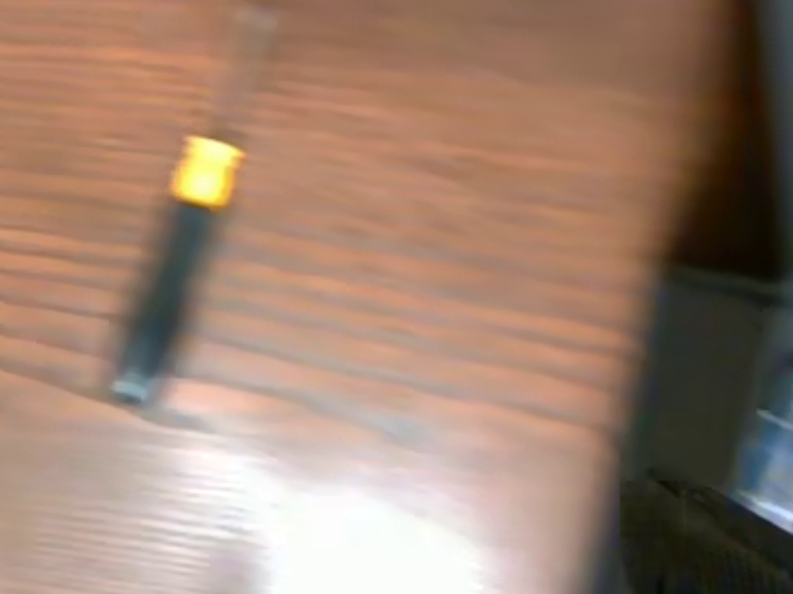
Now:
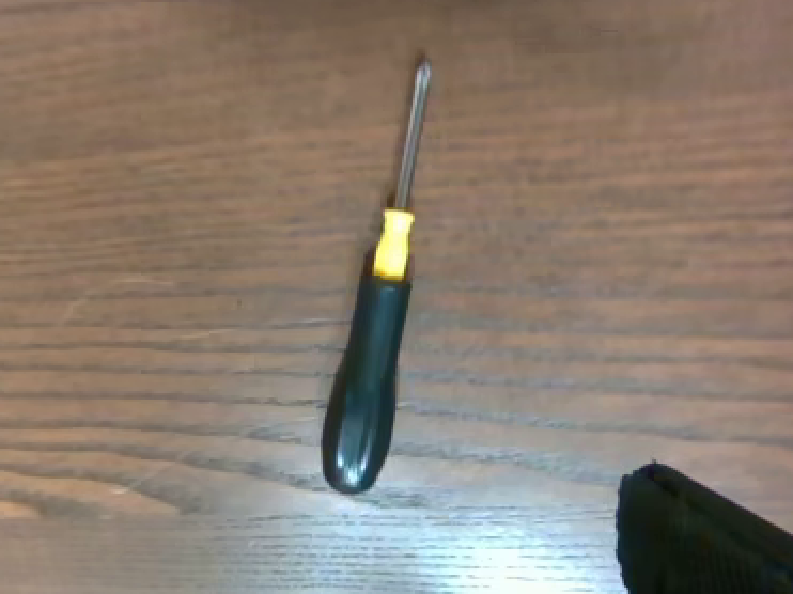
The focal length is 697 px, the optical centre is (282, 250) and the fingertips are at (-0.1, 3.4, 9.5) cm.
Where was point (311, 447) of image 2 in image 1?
[101, 359]
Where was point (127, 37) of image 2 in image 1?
out of view
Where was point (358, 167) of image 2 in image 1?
[185, 94]
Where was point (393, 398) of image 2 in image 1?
[185, 321]
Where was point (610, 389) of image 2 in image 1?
[384, 340]
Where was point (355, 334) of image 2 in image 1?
[164, 255]
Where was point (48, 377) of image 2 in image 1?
out of view
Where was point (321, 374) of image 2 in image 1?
[122, 290]
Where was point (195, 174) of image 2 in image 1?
[28, 75]
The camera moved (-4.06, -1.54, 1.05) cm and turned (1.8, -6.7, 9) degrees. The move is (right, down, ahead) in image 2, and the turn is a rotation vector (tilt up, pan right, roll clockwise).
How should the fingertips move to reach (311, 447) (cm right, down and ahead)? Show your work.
Same point in image 1: (101, 359)
Lens distortion: small
Corrected for the turn = (101, 359) rotated by (-1.8, 6.7, -9) degrees = (205, 399)
Shift in x = 205 - 311 = -106 px
Pixels from centre = 205 - 282 = -77 px
Depth = (focal length * move right - pixels from centre * move ahead) / shift = (697 * (-4.06) - (-77) * 1.05) / (-106) = (-2829.82 - (-80.85)) / (-106) = -2748.97 / (-106) = 25.9 cm
Right of the camera = (x - centre x) * depth / focal length = (311 - 282) * 25.9 / 697 = 1.1 cm
Down from the camera = (y - centre y) * depth / focal length = (447 - 250) * 25.9 / 697 = 7.3 cm
Offset = (right, down, depth) - fingertips = (1.1, 7.3, 25.9) - (-0.1, 3.4, 9.5) = (1.2, 3.9, 16.4) cm
Is that point where the fingertips would close? no
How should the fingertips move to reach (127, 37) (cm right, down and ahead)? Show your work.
Same point in image 1: out of view, so can't triangulate
Estimated depth: about 26.5 cm
Right of the camera = (x - centre x) * depth / focal length = (127 - 282) * 26.5 / 697 = -5.9 cm
Down from the camera = (y - centre y) * depth / focal length = (37 - 250) * 26.5 / 697 = -8.1 cm
Offset = (right, down, depth) - fingertips = (-5.9, -8.1, 26.5) - (-0.1, 3.4, 9.5) = (-5.8, -11.5, 17.0) cm
Is that point where the fingertips would close? no
